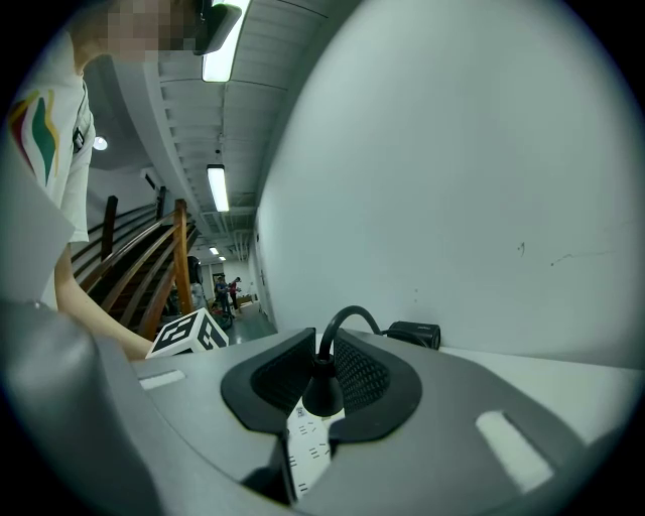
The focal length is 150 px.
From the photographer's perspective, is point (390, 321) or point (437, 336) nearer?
point (437, 336)

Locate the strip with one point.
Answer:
[307,444]

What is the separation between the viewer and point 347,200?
0.526m

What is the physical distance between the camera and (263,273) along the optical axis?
271.2 cm

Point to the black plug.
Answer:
(324, 391)

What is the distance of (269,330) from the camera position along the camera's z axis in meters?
2.713

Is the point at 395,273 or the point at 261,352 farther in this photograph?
the point at 395,273

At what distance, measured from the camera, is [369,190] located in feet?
1.412

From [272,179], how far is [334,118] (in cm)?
113.0

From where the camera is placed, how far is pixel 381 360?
0.206 ft

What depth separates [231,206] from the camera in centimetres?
269.9

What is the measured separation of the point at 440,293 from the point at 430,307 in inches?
1.78

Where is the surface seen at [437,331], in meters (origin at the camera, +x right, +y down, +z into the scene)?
(0.251, 0.168, 0.272)

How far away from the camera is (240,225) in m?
3.579

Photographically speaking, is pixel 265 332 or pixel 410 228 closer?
pixel 410 228

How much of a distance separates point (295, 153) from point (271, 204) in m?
0.783

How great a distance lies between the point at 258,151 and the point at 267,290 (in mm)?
2165

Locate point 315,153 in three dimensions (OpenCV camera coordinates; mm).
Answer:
(-45, -499, 662)

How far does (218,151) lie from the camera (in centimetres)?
140.4
